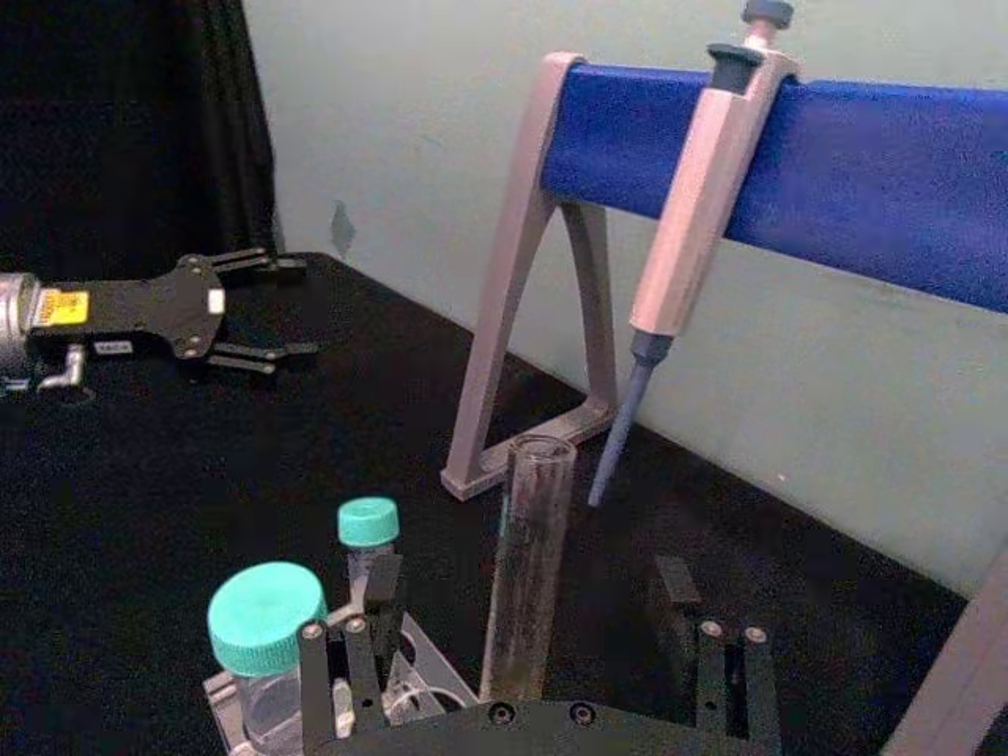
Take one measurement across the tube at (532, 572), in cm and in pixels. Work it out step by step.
True span ≈ 1.7 cm
Edges: (495, 566), (557, 576)
Span in the image = √((557 - 495)² + (576 - 566)²) = 63 px
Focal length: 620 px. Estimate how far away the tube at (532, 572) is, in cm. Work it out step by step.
Depth = focal length × true span / span in the image = 620 × 1.7 / 63 = 16.7 cm
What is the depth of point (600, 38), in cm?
43.3
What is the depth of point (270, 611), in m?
0.19
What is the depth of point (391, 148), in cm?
67.7
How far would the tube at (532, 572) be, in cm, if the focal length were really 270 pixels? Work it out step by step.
Depth = focal length × true span / span in the image = 270 × 1.7 / 63 = 7.3 cm
